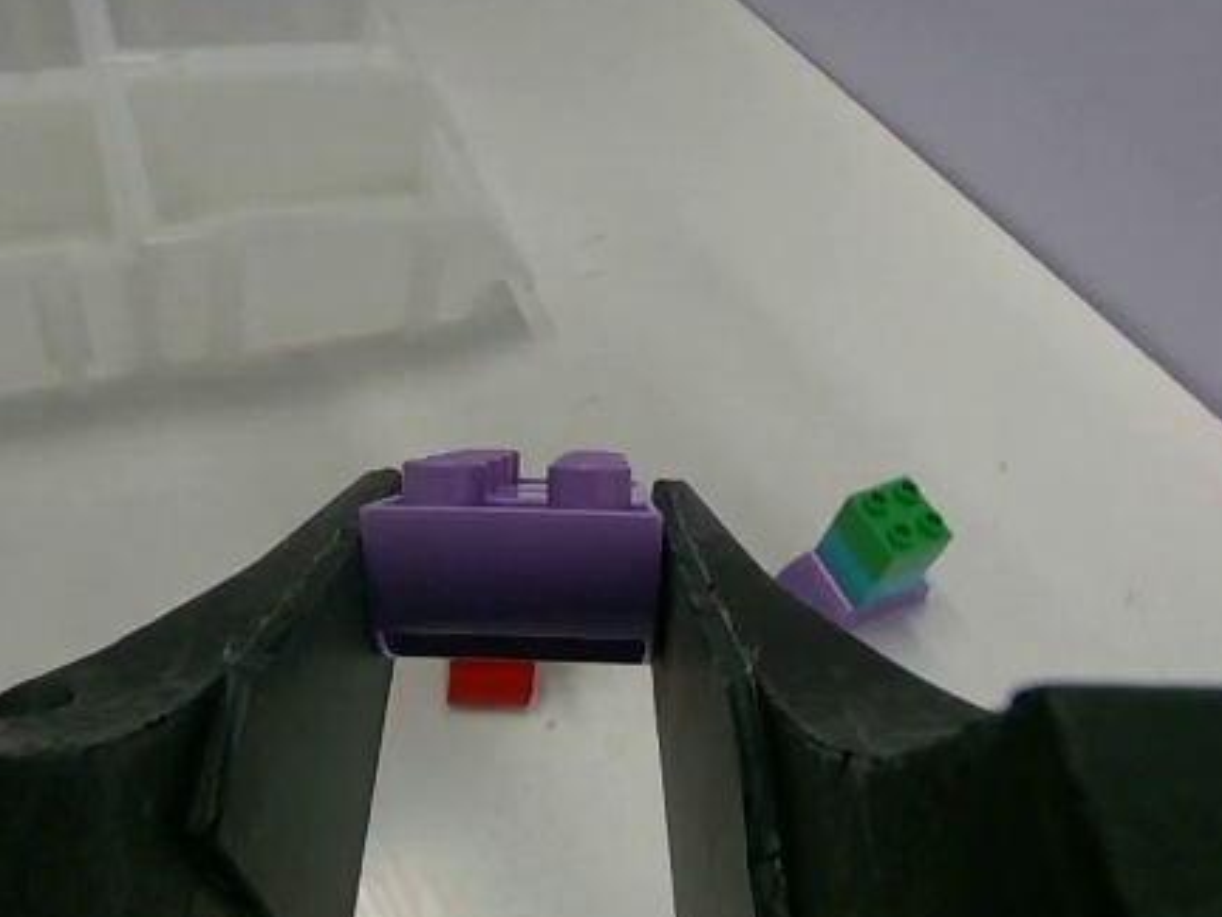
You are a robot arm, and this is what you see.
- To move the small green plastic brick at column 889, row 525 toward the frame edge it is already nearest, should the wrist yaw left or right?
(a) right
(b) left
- (b) left
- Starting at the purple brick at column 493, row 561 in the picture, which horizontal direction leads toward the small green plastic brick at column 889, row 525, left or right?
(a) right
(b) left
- (a) right
